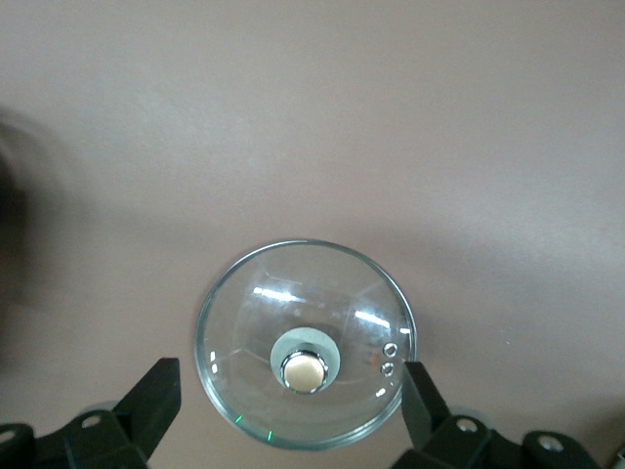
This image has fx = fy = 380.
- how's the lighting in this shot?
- fairly dim and soft, with bright reflections on the glass
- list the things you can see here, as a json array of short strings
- ["clear glass lid with a cream knob", "left black gripper finger", "right black gripper finger", "plain pale surface", "dark blurry shape at the left edge"]
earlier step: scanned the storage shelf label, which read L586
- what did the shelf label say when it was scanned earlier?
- the shelf label read L586.
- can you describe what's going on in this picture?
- a round, clear glass lid with a cream-coloured knob is resting on a plain, pale surface. two black gripper fingers reach in from the bottom corners, with the right one overlapping the lid's edge. there's also a dark, blurry shape at the left edge.
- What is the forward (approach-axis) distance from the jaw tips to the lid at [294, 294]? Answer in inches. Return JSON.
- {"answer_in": 9.5}
